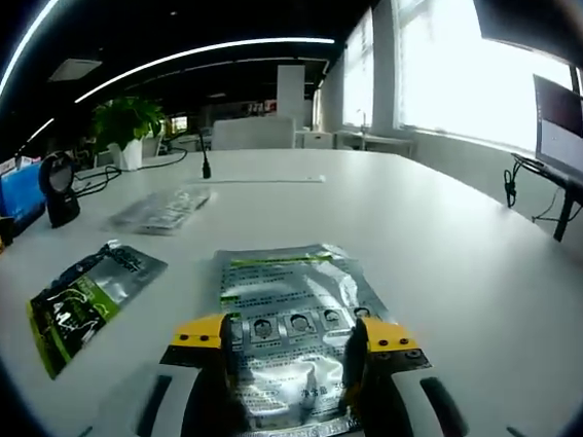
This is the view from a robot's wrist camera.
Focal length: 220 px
| deeper of the white table at x=456, y=258 and the plant at x=125, y=124 | plant |
| more distant: the silver foil packet at x=290, y=299 or pixel x=306, y=204 | pixel x=306, y=204 |
| real distance the silver foil packet at x=290, y=299 to the white table at x=456, y=258 (millimeters) | 181 |
| proximity winner pixel x=171, y=307 vs pixel x=313, y=174 | pixel x=171, y=307 |
